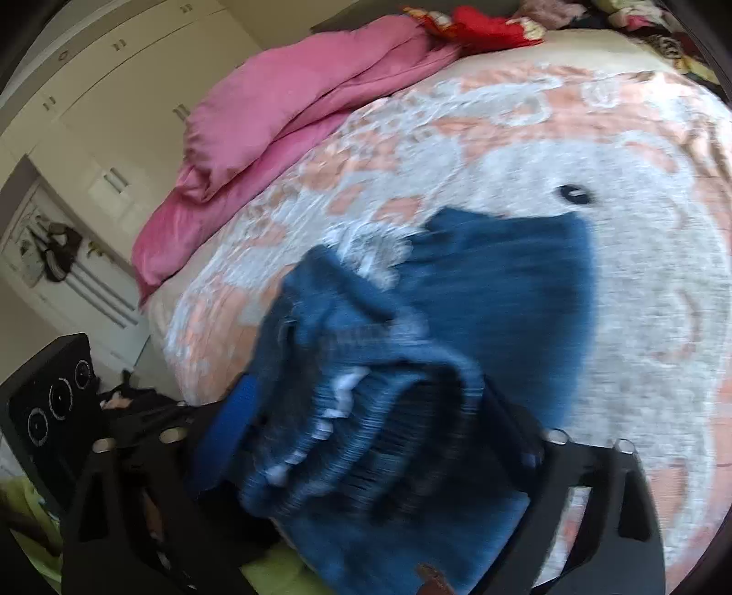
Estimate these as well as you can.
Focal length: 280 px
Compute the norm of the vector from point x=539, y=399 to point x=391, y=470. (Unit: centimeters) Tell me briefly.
It comes to 6.9 cm.
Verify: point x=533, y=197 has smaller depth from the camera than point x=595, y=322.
No.
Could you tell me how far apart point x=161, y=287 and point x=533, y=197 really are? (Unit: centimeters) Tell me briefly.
About 83.5 cm.
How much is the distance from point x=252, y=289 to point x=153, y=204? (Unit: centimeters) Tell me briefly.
Looks like 219.4 cm.
